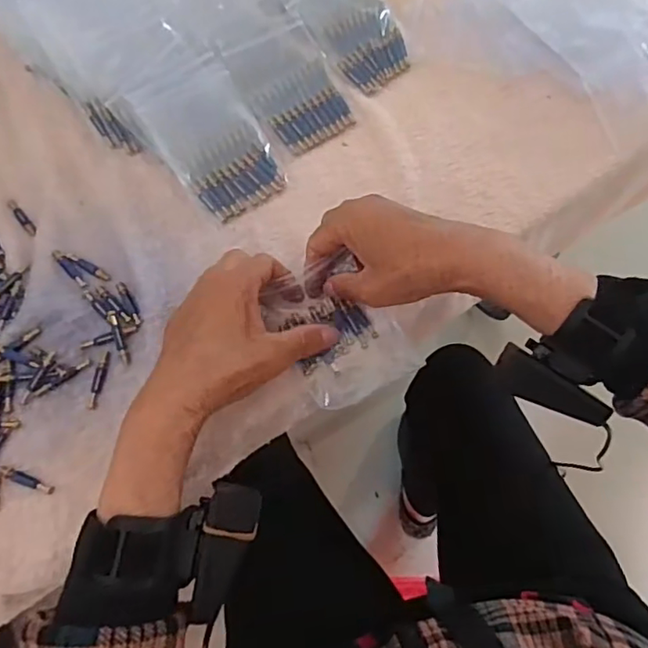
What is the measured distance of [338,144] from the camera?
0.46 meters

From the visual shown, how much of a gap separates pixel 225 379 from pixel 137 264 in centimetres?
15.5

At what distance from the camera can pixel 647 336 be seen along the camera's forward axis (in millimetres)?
301

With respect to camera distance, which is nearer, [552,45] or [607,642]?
[607,642]

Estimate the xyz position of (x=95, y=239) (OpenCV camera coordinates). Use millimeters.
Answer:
(-174, -66, 446)

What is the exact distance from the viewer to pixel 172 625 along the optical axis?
30.8 centimetres

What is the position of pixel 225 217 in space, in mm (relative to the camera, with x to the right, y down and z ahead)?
(-76, -85, 445)

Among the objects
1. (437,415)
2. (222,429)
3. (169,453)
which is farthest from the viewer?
(437,415)

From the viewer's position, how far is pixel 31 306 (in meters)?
0.43

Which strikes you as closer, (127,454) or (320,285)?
(127,454)

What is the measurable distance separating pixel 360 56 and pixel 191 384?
33.2 cm

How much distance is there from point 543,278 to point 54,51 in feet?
1.37

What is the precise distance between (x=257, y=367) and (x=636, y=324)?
8.57 inches

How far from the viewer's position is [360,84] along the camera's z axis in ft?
1.56

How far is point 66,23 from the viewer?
429 millimetres

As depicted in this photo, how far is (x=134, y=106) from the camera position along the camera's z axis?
43.3 cm

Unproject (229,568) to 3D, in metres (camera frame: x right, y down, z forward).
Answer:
(-0.053, 0.142, 0.342)

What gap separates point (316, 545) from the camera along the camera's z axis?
642 millimetres

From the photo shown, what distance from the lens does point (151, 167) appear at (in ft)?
1.55

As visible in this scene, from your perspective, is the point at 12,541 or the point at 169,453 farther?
the point at 12,541

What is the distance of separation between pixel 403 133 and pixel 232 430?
0.896ft

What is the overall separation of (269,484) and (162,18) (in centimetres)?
48.6

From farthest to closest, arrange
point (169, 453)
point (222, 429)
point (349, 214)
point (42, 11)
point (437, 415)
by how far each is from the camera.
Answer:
point (437, 415), point (42, 11), point (222, 429), point (349, 214), point (169, 453)
